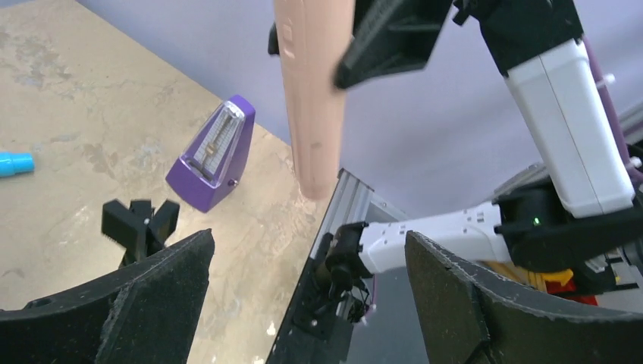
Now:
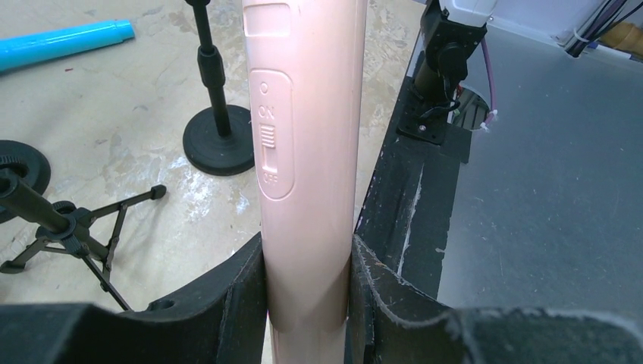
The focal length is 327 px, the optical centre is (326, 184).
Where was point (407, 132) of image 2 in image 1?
[300, 324]
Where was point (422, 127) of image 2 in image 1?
[314, 322]
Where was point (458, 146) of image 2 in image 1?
[340, 342]
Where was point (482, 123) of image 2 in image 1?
[363, 317]
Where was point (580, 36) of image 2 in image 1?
hidden
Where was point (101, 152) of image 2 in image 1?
out of view
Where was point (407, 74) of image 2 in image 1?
[310, 255]
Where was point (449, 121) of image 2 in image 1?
[337, 313]
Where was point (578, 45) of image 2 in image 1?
hidden
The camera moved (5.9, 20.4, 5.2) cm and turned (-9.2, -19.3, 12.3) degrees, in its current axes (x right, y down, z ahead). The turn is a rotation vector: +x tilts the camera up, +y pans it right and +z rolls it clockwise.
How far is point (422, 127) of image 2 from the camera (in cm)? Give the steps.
Match in image 1: (314, 322)
Lens distortion: small
Corrected for the turn = (314, 322) rotated by (9.2, 19.3, -12.3) degrees = (449, 257)
Parallax in y = 257 - 127 = 130 px
Pixels from centre = 257 - 184 = 73 px
Depth = (focal length * move down - pixels from centre * move ahead) / parallax = (327 * 20.4 - 73 * 5.2) / 130 = (6670.8 - 379.6) / 130 = 6291.2 / 130 = 48.4 cm
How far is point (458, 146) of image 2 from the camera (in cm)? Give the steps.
Match in image 1: (340, 342)
Lens distortion: small
Corrected for the turn = (340, 342) rotated by (9.2, 19.3, -12.3) degrees = (481, 274)
Parallax in y = 274 - 146 = 128 px
Pixels from centre = 274 - 184 = 90 px
Depth = (focal length * move down - pixels from centre * move ahead) / parallax = (327 * 20.4 - 90 * 5.2) / 128 = (6670.8 - 468) / 128 = 6202.8 / 128 = 48.5 cm
